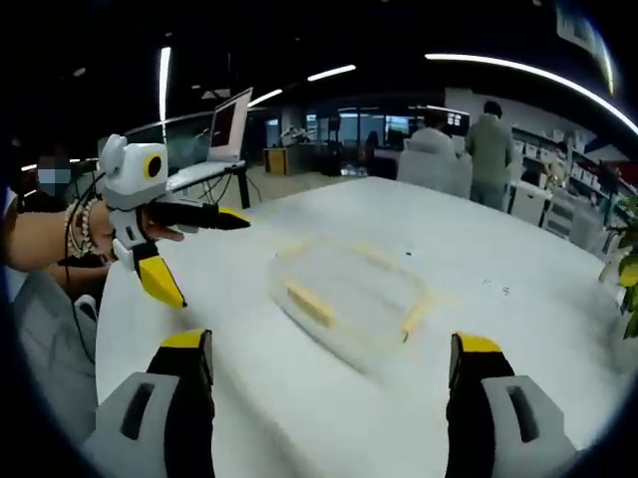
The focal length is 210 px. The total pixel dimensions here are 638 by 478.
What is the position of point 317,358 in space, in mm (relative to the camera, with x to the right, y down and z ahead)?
(-11, 127, 206)

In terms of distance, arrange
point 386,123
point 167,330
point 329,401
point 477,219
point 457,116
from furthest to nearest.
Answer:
point 386,123
point 457,116
point 477,219
point 167,330
point 329,401

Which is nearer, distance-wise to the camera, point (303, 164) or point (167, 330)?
point (167, 330)

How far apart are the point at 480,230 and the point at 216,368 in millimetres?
668

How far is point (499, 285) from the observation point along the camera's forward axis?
285mm

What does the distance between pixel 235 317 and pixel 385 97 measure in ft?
17.962

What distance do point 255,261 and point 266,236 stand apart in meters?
0.104

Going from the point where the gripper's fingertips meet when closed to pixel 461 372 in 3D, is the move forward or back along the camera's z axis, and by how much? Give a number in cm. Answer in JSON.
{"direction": "back", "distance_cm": 6.5}

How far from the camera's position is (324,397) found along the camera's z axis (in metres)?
0.164

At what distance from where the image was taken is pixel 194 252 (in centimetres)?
40.8

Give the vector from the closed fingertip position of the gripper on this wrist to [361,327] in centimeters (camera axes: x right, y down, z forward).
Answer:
(3.0, 4.9, 11.8)

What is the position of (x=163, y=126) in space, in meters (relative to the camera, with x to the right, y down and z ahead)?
(-3.918, -2.778, 3.320)

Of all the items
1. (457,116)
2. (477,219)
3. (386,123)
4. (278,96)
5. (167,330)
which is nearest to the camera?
(167,330)

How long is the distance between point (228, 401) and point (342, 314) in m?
0.179

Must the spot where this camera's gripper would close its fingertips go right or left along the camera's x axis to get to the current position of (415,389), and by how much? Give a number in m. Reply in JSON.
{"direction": "right", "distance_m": 0.078}

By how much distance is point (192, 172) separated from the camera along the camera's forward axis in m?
0.585

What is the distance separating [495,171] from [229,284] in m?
2.381

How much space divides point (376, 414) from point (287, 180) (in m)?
4.796

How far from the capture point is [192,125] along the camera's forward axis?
3.874 meters

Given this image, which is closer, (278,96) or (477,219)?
(477,219)

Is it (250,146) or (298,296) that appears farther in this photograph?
(250,146)

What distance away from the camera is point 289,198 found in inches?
28.81

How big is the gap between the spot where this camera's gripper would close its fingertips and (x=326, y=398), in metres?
0.103

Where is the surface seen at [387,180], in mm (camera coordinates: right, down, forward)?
(306, -319, 1023)

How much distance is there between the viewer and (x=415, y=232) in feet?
1.571

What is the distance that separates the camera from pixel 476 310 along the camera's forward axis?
0.248m

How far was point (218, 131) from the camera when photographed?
66.4 cm
